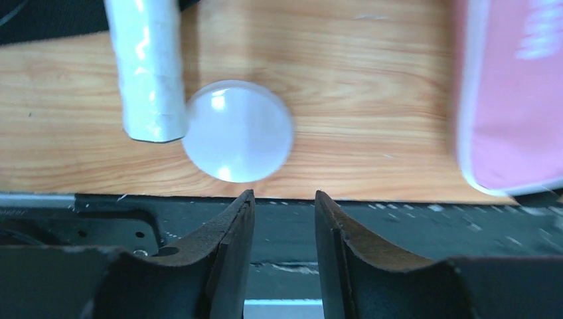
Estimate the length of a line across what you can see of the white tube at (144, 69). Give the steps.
Physical size ≈ 2.6 cm
Edge pixels: (118, 72), (182, 67)
Apparent size = √((182 - 118)² + (72 - 67)²) = 64 px
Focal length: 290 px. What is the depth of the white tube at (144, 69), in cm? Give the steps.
Distance = focal length · physical size / apparent size = 290 · 2.6 / 64 = 11.8 cm
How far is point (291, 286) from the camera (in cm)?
25.3
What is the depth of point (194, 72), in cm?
15.1
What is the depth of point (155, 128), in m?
0.131
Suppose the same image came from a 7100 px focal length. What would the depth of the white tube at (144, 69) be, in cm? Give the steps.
Distance = focal length · physical size / apparent size = 7100 · 2.6 / 64 = 288.4 cm
